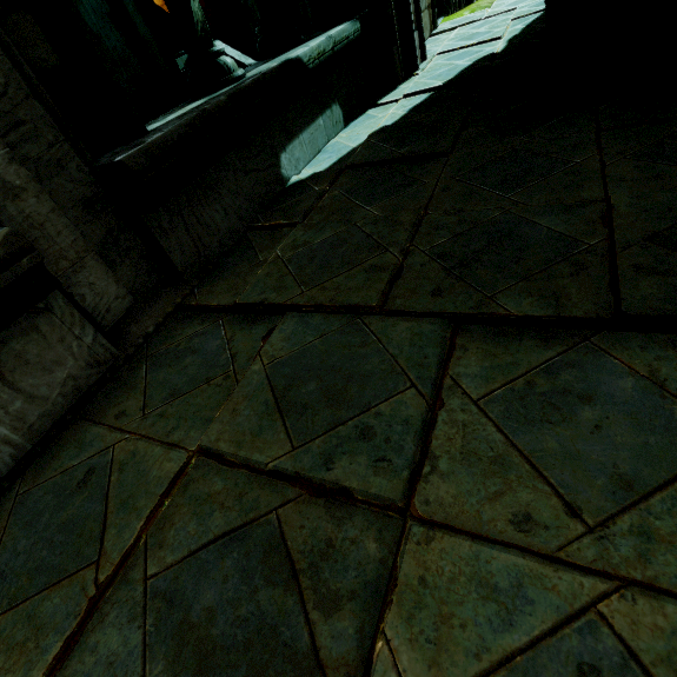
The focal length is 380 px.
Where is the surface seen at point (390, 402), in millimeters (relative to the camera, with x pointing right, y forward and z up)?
(170, 1254, -212)

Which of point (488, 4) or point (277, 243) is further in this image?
point (488, 4)

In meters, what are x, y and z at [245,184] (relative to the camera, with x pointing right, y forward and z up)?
(-0.64, 2.59, 1.06)

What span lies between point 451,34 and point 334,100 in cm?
349

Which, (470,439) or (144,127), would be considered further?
(144,127)

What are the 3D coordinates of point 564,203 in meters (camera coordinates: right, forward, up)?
(1.03, 1.74, 0.62)

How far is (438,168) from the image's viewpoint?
8.06ft

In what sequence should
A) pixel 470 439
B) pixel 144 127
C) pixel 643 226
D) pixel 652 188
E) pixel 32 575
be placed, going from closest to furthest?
pixel 470 439
pixel 32 575
pixel 643 226
pixel 652 188
pixel 144 127

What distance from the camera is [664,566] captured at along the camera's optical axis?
2.60 feet

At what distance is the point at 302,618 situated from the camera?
36.3 inches

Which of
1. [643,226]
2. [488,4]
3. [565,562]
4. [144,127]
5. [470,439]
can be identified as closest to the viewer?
[565,562]

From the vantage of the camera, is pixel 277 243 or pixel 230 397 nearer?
pixel 230 397

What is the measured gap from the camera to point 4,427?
1.47 meters

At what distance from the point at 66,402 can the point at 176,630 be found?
115 centimetres

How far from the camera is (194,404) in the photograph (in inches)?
61.7

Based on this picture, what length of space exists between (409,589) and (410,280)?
1.16 m

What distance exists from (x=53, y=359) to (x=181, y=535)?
1.01 meters

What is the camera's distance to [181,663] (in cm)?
93

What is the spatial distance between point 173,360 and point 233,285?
0.54 m

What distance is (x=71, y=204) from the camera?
1.73m

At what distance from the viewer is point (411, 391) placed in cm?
126

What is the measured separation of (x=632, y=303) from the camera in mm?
1206

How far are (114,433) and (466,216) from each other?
191 cm
